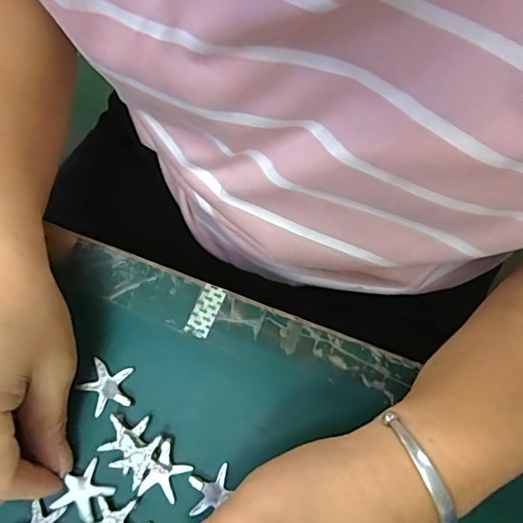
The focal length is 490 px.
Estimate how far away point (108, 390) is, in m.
0.248
